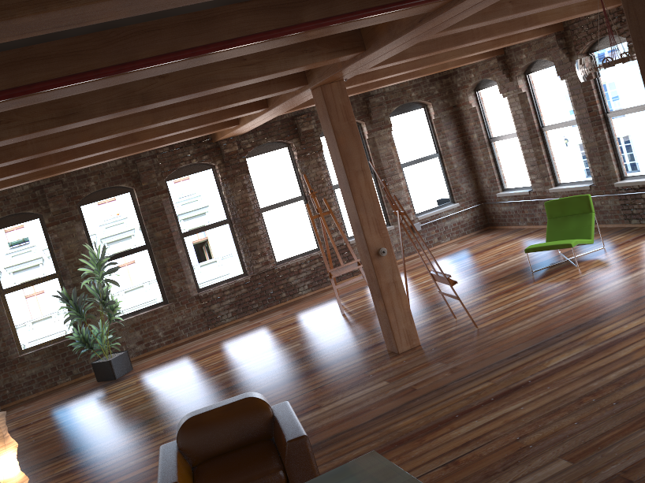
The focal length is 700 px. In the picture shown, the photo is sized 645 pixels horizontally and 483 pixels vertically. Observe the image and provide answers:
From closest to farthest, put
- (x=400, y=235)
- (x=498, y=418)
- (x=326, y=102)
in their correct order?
(x=498, y=418)
(x=326, y=102)
(x=400, y=235)

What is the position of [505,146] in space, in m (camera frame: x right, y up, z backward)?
(3.39, 1.77, -12.98)

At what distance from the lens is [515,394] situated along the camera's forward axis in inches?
234

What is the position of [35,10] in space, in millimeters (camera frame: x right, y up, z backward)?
(-1008, 811, -2376)

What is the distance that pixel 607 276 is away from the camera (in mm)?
8510

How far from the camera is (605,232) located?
1075cm

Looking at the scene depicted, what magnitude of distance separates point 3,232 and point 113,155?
2793 mm

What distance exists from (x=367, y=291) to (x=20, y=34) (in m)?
9.32

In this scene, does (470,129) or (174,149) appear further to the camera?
(470,129)

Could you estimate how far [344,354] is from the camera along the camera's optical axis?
8.45 metres

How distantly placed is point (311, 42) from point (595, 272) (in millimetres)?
4995

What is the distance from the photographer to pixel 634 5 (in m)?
3.64

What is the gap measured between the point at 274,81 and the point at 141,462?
4046 mm

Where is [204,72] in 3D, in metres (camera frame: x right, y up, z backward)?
(-0.95, 1.36, -5.54)

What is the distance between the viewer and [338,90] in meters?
7.56

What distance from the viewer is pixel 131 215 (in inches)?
458

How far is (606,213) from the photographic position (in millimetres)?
11037

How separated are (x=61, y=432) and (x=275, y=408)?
434cm

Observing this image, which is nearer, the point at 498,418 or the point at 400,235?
the point at 498,418

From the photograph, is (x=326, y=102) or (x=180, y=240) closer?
(x=326, y=102)

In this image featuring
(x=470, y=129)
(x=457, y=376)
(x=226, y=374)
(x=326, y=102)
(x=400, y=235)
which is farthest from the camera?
(x=470, y=129)

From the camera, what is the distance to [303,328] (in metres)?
10.3

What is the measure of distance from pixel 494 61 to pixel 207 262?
6.02 metres
